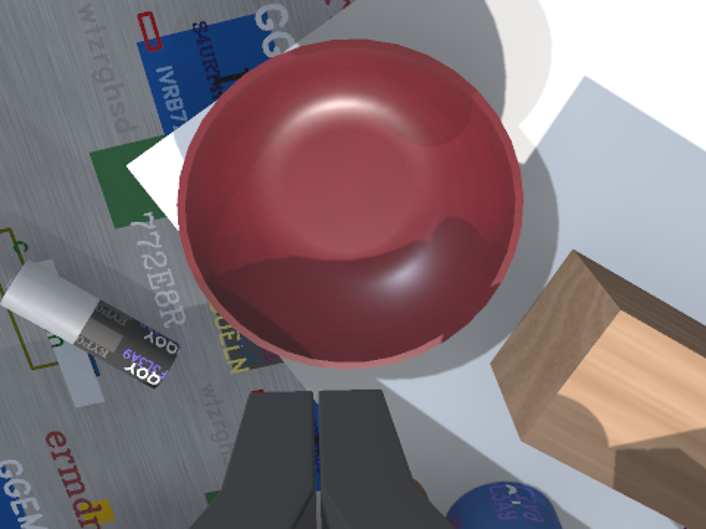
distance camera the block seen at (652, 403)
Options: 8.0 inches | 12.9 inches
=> 12.9 inches
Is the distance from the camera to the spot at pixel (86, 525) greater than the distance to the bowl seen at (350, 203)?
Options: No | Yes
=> Yes
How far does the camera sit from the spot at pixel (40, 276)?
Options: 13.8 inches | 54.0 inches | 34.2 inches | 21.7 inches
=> 13.8 inches
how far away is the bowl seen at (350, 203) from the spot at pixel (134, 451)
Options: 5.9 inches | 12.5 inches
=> 5.9 inches
